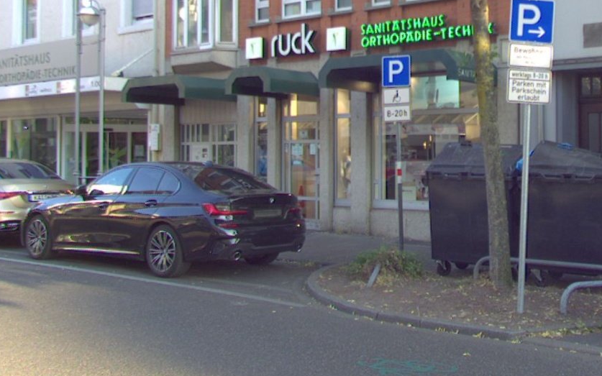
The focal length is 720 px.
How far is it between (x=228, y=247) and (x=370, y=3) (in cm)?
591

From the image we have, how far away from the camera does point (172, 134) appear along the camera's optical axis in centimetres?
1645

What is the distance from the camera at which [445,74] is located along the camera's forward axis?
38.7 ft

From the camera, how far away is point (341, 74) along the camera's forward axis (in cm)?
1194

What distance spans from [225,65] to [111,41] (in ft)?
14.4

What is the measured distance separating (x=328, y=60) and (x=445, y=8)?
216cm

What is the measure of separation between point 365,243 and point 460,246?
3.81 m

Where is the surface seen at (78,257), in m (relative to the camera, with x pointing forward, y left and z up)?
(11.68, 3.28, -0.99)

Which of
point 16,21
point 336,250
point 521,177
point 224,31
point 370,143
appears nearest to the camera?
point 521,177

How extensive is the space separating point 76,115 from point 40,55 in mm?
1791

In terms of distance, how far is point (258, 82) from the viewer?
13543mm

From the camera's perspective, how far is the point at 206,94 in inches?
571

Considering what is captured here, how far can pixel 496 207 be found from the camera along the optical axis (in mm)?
7037

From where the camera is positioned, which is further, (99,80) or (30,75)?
(30,75)

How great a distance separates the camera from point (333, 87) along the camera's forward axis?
11.8 meters

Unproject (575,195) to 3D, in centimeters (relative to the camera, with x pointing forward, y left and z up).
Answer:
(635, -253, -9)

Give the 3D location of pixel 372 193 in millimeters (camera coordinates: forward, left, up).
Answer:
(12874, -1284, -109)

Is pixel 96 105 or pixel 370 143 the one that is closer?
pixel 370 143

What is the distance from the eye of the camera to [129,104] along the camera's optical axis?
16803 millimetres

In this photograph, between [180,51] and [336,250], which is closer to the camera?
[336,250]

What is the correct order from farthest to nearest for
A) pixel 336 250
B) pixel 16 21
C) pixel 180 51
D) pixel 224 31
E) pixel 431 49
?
1. pixel 16 21
2. pixel 224 31
3. pixel 180 51
4. pixel 336 250
5. pixel 431 49

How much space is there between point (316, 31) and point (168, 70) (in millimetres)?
4330

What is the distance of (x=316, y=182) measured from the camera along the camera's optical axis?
15.8m
